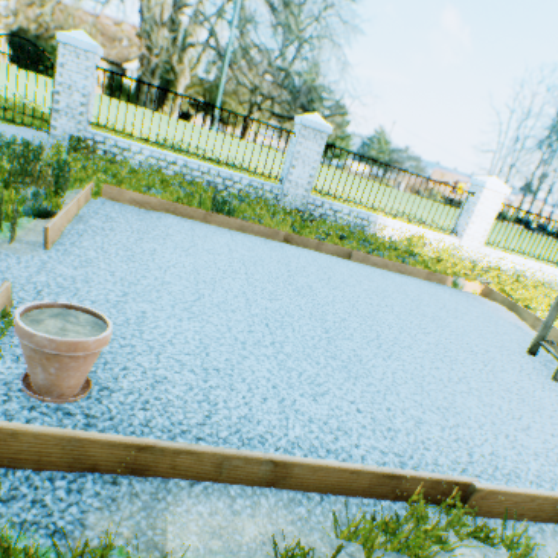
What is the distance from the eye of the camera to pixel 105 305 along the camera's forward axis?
4.21 meters

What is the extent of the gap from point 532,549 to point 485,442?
1130mm

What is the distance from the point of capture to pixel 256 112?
66.1 meters

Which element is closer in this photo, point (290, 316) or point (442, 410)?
point (442, 410)

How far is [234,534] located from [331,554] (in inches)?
20.7

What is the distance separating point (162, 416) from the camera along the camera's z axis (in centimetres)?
287

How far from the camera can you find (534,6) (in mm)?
57583

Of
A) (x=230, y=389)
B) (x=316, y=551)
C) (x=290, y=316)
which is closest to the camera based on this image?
(x=316, y=551)

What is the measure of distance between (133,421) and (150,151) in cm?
1063

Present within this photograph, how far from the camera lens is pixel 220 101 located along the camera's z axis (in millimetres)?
65372

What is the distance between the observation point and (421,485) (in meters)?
2.81

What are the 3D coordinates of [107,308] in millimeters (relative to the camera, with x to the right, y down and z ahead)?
(-1447, 280, 4159)

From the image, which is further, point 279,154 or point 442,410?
point 279,154

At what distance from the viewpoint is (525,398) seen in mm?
4848

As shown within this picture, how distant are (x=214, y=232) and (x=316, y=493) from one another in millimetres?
5639

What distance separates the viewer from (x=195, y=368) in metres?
3.49

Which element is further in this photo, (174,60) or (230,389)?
(174,60)

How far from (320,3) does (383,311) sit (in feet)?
211

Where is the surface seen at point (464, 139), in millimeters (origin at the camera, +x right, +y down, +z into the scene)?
(23548, -17144, 64212)

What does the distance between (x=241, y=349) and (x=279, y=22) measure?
66.0 metres

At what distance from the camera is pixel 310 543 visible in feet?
7.89

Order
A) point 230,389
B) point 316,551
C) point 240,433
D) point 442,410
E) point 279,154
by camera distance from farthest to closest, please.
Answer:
point 279,154
point 442,410
point 230,389
point 240,433
point 316,551

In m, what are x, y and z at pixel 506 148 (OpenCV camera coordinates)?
(28.51, -15.75, 62.92)
